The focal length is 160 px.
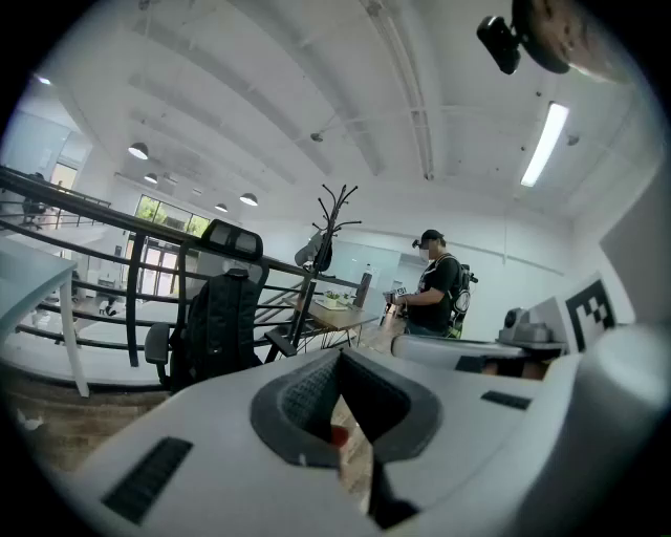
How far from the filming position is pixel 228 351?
1.806 ft

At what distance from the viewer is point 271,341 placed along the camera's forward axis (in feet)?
2.463

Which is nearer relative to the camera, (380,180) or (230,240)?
(230,240)

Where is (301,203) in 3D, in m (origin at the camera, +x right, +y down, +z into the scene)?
(-1.024, -1.838, 4.242)

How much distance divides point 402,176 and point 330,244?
9.839 feet

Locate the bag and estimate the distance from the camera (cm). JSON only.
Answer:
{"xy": [217, 323], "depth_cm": 52.0}

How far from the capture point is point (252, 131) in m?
2.495

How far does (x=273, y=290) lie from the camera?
54.37 inches

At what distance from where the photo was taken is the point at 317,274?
3.630 ft

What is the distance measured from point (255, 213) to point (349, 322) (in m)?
5.485

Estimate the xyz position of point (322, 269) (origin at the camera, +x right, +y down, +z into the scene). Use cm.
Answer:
(-10.8, 0.3, 112.1)

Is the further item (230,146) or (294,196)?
(294,196)

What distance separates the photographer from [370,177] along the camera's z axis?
132.25 inches

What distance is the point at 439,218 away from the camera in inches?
106.70

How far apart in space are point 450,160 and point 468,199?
0.855m

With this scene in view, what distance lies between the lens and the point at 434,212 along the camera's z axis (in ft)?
9.065

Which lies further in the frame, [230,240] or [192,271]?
[230,240]

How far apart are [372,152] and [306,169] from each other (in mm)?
1799
